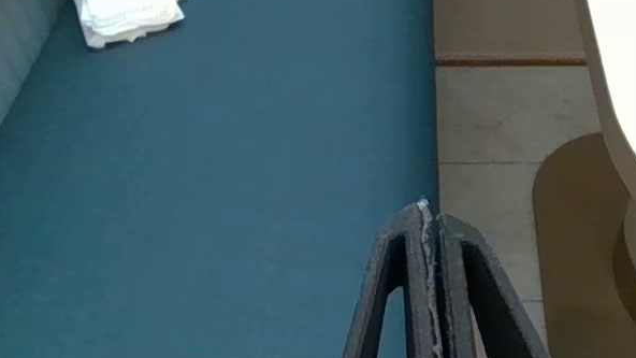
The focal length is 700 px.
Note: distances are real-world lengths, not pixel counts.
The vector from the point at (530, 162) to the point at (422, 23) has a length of 60.4 cm.
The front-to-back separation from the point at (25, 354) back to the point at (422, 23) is 32.7 cm.
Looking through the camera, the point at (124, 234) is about 74.4 cm away.
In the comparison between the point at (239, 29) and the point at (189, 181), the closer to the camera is the point at (189, 181).
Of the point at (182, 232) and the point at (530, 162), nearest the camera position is the point at (182, 232).
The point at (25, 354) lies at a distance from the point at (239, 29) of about 51.3 cm.
